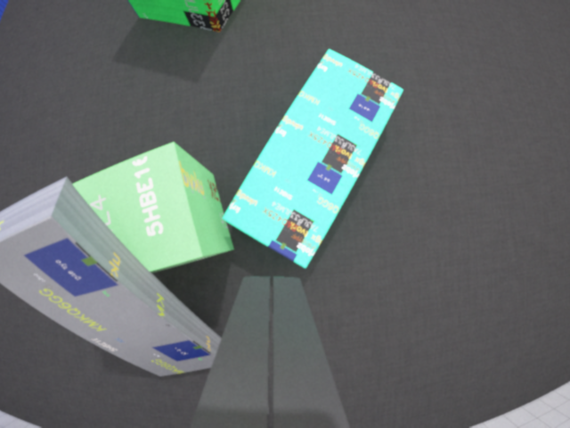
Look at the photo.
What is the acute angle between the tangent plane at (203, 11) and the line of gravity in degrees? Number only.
0
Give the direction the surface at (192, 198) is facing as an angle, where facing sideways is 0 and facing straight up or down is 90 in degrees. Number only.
0
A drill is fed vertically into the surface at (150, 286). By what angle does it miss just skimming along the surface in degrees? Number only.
0
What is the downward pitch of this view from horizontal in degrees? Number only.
86
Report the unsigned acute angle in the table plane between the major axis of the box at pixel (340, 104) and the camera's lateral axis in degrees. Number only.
60
